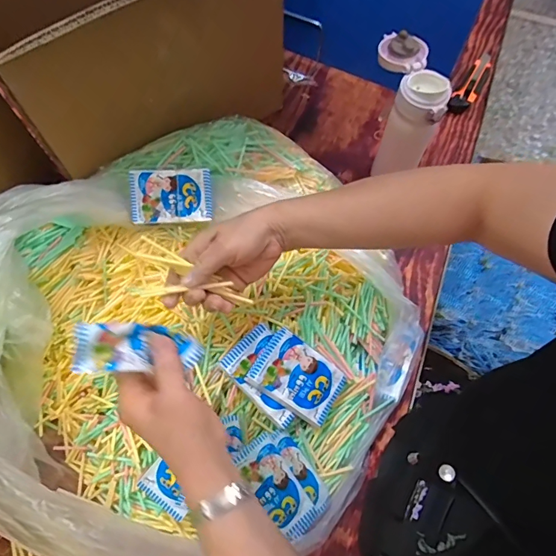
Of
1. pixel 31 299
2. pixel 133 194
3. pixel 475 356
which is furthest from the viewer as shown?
pixel 475 356

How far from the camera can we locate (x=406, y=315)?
533mm

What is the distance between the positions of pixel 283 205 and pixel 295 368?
0.612 feet

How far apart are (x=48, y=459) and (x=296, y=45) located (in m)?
0.82

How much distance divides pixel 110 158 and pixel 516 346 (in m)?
0.74

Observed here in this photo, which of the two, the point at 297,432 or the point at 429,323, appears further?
the point at 429,323

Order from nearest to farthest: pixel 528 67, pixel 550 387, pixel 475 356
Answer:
pixel 550 387 → pixel 475 356 → pixel 528 67

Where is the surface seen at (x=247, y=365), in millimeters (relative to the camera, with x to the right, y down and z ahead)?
(-35, 102, 466)

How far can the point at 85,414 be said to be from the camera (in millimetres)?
492

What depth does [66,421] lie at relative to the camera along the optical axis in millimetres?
493

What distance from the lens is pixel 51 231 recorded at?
609 mm

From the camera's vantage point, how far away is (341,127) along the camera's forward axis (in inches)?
29.72

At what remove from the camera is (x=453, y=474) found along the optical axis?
262 millimetres

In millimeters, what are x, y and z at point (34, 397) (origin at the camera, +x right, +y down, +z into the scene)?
(-305, 150, 500)

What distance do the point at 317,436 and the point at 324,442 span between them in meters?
0.01

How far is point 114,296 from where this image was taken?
1.798ft

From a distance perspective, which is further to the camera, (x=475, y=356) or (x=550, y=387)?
(x=475, y=356)

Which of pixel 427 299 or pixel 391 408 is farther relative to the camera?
pixel 427 299

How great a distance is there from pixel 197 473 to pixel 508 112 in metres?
1.85

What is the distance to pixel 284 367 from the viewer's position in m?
0.47

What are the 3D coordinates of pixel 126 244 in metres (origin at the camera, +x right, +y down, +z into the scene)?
(-0.213, -0.045, 0.572)

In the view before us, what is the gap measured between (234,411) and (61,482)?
220 mm

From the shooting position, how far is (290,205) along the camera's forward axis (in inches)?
16.19
